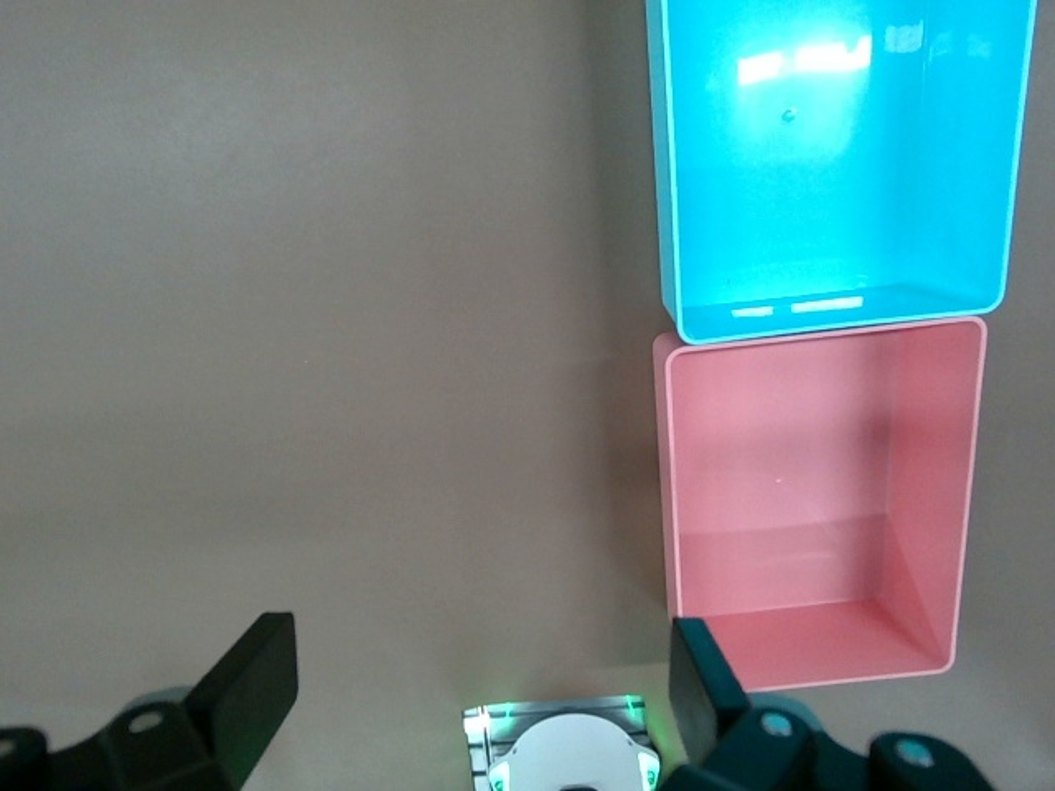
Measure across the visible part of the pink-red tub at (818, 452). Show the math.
True size ≈ 25.5 cm
Opposite edges: (665, 515), (967, 498)
Apparent size = sqrt((967 - 665)^2 + (515 - 498)^2) = 302 px
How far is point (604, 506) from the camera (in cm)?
61.2
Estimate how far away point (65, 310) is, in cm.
54.9
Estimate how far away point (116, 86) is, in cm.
50.0
